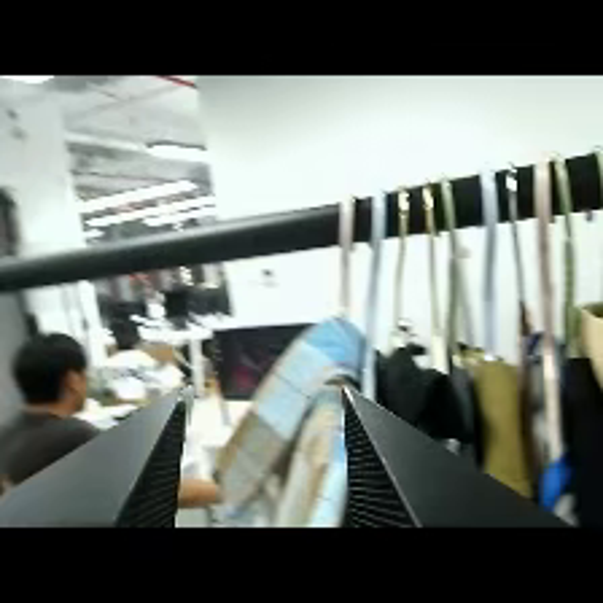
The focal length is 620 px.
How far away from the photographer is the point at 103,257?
1.615 ft

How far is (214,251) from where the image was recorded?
0.44 m

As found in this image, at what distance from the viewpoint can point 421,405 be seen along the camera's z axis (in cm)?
38.3

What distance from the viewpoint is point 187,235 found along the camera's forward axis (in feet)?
1.47

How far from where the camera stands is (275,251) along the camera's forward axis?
1.404ft

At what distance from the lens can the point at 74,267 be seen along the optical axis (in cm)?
51.5
